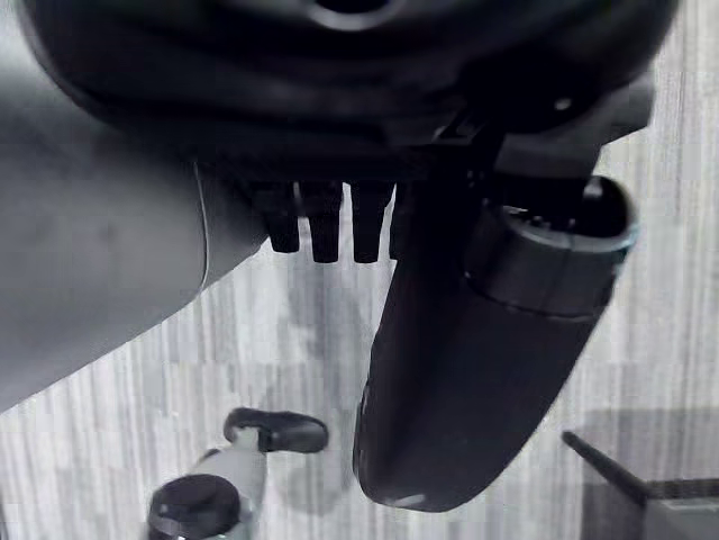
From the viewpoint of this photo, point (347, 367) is 63.3 centimeters away.
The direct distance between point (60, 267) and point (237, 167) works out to 3.8 centimeters.
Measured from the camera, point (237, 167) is 6.7 centimeters away.
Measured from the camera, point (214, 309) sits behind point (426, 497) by 55.0 centimeters.
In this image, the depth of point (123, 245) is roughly 7.6 centimeters.
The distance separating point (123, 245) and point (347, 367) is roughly 58.1 centimeters.
